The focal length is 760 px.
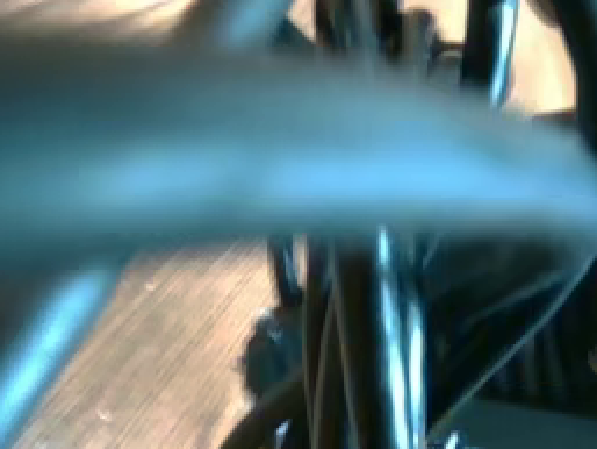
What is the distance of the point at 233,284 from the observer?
0.277 meters

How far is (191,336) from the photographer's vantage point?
0.252 m

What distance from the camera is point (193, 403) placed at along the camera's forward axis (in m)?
0.247

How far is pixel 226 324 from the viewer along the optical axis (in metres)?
0.269

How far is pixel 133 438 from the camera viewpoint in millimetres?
222

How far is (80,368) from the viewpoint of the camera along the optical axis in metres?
0.211

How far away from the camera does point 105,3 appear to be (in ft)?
0.807

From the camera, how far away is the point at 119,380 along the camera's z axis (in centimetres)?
22.2

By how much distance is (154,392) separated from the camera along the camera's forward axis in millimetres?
233
